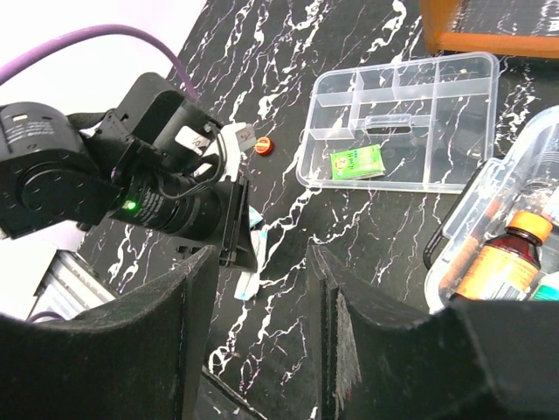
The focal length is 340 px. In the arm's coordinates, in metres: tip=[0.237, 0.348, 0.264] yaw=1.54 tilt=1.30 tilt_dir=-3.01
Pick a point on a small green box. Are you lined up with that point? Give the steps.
Small green box: pixel (355, 164)
Going straight down, the gripper lands at: (387, 305)
Gap right in the image ≈ -0.011 m
Gap up in the image ≈ 0.152 m
Image right, in the arm's axes = (cos(yaw), sin(yaw)) = (cos(1.54), sin(1.54)) = (0.031, 1.000)
Image up, in the arm's axes = (-sin(yaw), cos(yaw)) = (-1.000, 0.031)
Move = gap right × image right + gap up × image up = -0.011 × (0.031, 1.000) + 0.152 × (-1.000, 0.031) = (-0.152, -0.006) m
Goal = tip + move = (0.237, 0.348) + (-0.152, -0.006) = (0.085, 0.342) m
Distance to move = √((-0.152)² + (-0.006)²) = 0.152 m
Lined up (within 0.02 m)? 0.152 ≥ 0.02, so no
